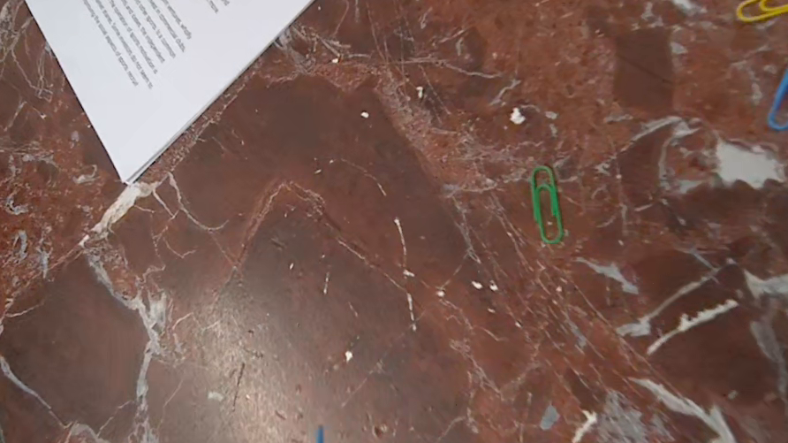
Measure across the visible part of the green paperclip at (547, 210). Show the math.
Actual size ≈ 2.9 cm
Edge pixels: (539, 165), (553, 244)
Apparent size = √((553 − 539)² + (244 − 165)²) = 80 px
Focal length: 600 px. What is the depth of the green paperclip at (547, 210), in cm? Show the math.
Depth = focal length × actual size ÷ apparent size = 600 × 2.9 ÷ 80 = 21.8 cm
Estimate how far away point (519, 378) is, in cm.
22.0
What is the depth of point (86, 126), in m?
0.33
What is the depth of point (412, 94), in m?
0.26
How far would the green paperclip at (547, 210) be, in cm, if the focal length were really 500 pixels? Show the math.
Depth = focal length × actual size ÷ apparent size = 500 × 2.9 ÷ 80 = 18.1 cm
